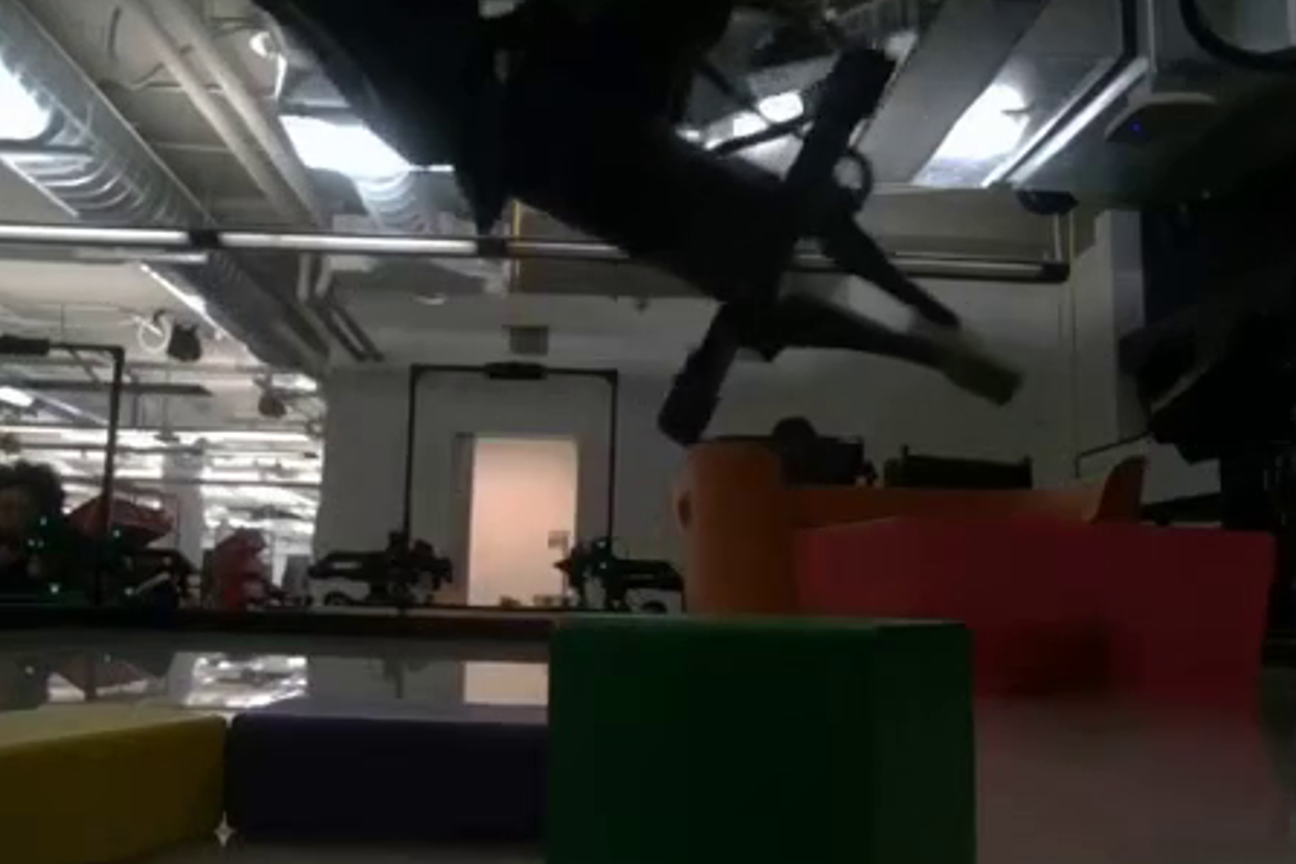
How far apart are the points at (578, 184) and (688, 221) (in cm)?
4.9
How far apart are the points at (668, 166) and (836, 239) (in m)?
0.074
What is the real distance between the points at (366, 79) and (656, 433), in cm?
19.1
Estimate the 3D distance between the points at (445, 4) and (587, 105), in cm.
6.9
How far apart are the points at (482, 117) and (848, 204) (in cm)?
16.8
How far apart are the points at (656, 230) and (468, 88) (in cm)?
9.7
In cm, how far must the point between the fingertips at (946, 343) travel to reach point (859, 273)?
5.6
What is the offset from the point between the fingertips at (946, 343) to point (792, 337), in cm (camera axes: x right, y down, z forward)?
-7.0, 0.0, -1.4
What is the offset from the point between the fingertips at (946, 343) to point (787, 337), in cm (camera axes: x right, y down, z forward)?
-7.2, 0.0, -1.4
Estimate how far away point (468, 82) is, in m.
0.386
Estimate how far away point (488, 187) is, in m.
0.398
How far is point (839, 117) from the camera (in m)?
0.362
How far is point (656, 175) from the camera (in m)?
0.387
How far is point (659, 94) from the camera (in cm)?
43.1
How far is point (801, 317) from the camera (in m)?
0.394
